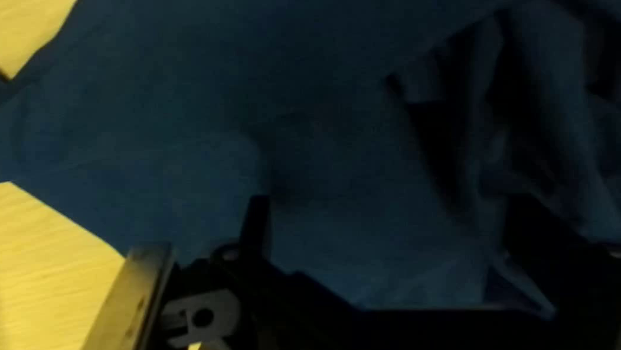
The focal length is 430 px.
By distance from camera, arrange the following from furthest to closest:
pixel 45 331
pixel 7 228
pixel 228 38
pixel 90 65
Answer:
1. pixel 45 331
2. pixel 7 228
3. pixel 90 65
4. pixel 228 38

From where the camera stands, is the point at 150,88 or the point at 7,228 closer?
the point at 150,88

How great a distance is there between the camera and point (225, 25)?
188mm

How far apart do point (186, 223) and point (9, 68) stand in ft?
0.420

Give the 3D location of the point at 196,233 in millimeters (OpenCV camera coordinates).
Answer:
(-67, 34, 254)

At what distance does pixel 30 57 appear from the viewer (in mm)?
228

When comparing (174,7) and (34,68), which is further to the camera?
(34,68)

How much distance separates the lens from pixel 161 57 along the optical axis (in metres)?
0.201

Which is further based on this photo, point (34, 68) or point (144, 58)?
point (34, 68)

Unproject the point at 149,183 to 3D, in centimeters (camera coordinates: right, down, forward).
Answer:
(-9.1, 0.5, 24.6)

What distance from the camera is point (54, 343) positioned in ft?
1.036

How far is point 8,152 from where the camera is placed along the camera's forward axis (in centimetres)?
23.5

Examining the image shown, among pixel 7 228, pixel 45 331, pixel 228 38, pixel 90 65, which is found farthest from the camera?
pixel 45 331

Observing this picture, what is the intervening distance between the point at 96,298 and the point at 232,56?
20.1cm

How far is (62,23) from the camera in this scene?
0.217 metres

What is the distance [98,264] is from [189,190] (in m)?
0.094

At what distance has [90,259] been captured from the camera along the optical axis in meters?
0.281

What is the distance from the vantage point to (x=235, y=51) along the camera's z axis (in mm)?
191

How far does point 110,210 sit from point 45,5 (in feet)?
0.378

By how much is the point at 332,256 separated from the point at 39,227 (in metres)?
0.191

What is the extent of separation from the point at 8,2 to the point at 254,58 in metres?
0.140

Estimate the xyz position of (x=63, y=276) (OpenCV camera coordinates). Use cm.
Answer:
(-16.4, 6.7, 29.0)

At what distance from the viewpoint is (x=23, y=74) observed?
0.229m
